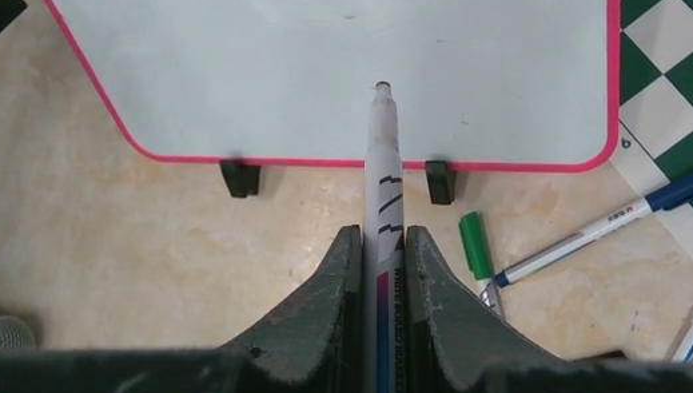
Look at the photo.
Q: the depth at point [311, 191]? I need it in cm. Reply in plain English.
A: The range from the camera to point [311, 191] is 42.1cm.
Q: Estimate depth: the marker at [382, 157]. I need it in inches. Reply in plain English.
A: Along the camera's viewing axis, the marker at [382, 157] is 5.9in out.
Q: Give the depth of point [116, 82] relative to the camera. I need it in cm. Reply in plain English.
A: In camera coordinates, point [116, 82] has a depth of 41.5cm.
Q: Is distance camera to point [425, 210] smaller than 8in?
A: No
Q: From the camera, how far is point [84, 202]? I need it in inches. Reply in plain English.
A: The camera is separated from point [84, 202] by 20.2in.
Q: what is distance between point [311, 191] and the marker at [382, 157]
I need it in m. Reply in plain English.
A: The distance separating point [311, 191] and the marker at [382, 157] is roughly 0.273m.
